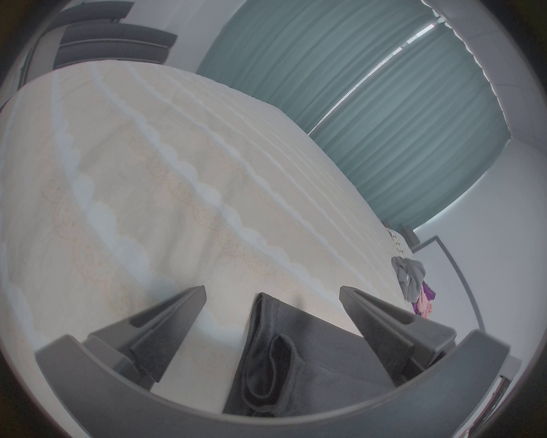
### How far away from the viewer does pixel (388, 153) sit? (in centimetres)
I'd say 116.9 centimetres.

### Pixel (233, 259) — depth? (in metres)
0.103 metres, roughly.

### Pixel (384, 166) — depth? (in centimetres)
124.9 centimetres, roughly.

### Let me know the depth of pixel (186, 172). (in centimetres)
Somewhere near 11.4 centimetres.

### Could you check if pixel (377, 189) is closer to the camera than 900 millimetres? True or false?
false

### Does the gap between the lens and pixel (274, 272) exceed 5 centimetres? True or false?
true

